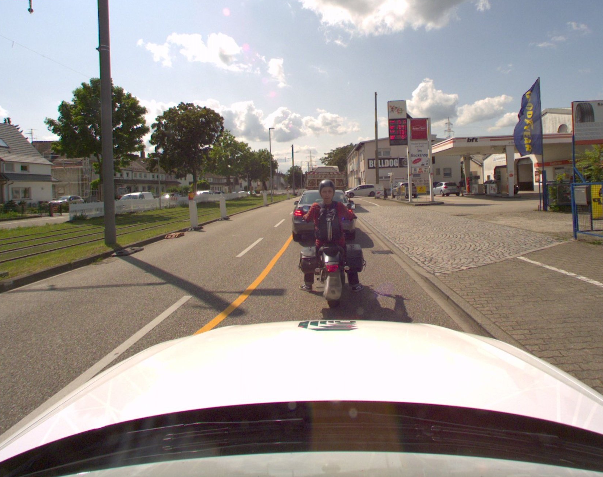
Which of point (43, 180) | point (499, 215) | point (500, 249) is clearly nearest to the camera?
point (500, 249)

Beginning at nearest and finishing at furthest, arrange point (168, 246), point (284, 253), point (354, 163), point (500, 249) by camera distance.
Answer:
point (500, 249), point (284, 253), point (168, 246), point (354, 163)

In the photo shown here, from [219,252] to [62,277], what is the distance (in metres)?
3.12

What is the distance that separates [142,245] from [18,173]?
129 ft

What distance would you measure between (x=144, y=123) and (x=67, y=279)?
22.8 meters

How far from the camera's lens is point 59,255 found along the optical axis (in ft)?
31.0

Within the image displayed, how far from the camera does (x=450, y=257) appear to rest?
23.5 ft

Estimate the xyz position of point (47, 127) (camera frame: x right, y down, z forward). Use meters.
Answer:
(-16.44, -7.17, 23.21)

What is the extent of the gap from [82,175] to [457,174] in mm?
56810

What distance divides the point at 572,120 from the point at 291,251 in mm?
7252

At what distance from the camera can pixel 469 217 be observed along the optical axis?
45.3ft

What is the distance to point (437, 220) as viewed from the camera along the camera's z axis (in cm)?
1338

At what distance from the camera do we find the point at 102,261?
30.0ft

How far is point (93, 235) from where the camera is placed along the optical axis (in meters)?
14.6

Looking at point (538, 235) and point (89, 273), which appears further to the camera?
point (538, 235)

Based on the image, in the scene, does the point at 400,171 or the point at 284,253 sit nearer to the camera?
the point at 284,253

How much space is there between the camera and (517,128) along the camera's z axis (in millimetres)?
15270

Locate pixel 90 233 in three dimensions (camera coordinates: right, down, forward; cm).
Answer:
(-879, -30, 1552)

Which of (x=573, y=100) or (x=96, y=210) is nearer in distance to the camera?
(x=573, y=100)

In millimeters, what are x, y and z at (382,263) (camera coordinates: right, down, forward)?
(1634, 466, 7059)

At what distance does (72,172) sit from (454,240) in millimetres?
54345

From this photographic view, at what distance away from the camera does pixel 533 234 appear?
896cm

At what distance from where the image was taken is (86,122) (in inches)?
912
